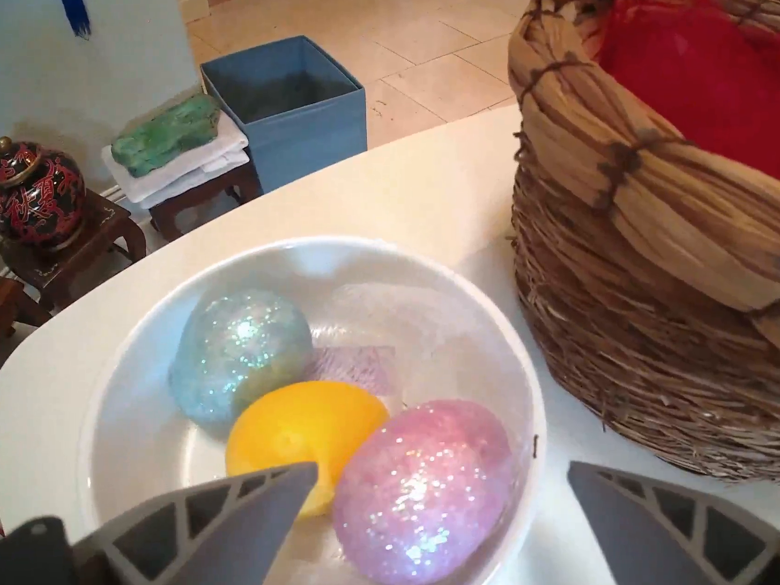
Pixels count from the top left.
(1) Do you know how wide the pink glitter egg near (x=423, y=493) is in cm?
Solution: 5.5 centimetres
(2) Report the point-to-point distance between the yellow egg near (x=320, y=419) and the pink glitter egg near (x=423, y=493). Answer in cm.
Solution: 3.7 centimetres
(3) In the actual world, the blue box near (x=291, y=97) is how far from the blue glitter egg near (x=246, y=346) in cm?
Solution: 146.2 centimetres
